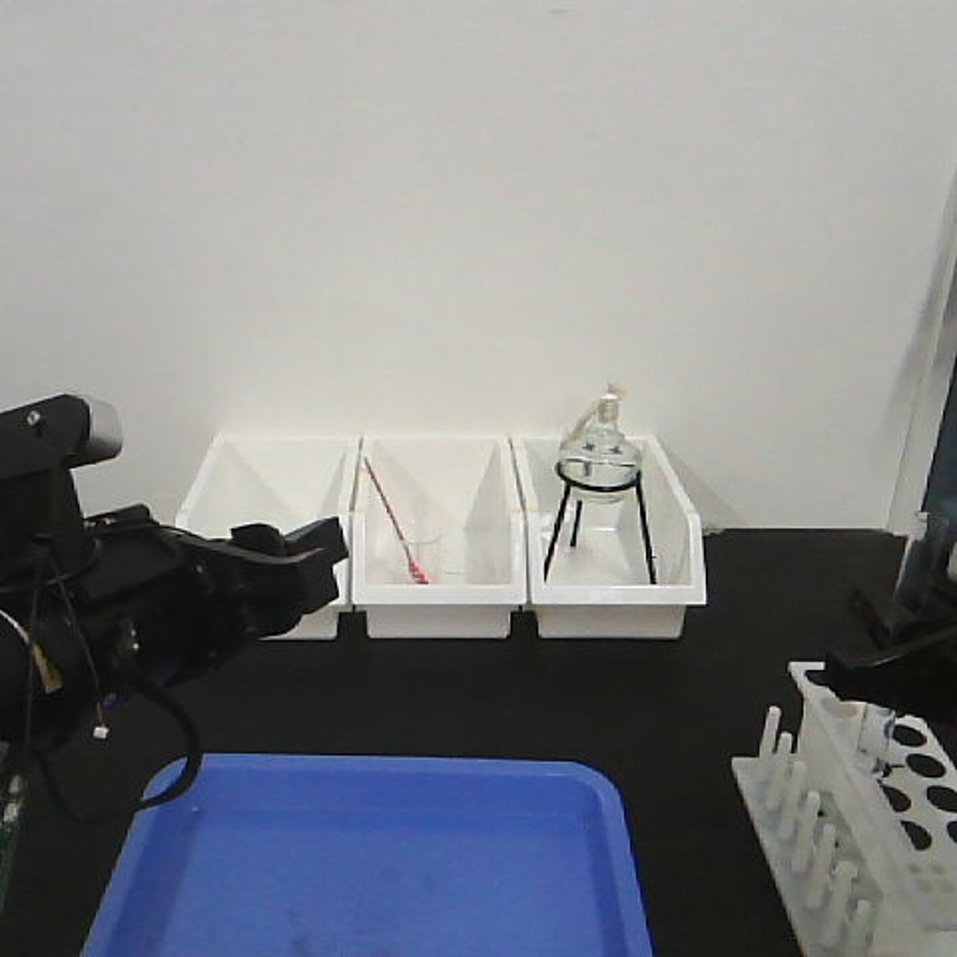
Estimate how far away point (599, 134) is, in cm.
92.1
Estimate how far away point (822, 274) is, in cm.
98.7
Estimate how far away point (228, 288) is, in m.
0.976
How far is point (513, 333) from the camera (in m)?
0.998
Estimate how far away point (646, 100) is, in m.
0.909
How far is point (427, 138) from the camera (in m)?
0.919
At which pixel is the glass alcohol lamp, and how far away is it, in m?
(601, 463), 0.943 m
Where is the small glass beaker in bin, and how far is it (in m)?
(423, 559), 0.993 m
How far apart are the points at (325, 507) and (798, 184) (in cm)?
57.6
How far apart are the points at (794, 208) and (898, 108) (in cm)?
12.3
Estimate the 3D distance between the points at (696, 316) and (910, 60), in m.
0.291
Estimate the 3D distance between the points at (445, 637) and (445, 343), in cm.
30.3
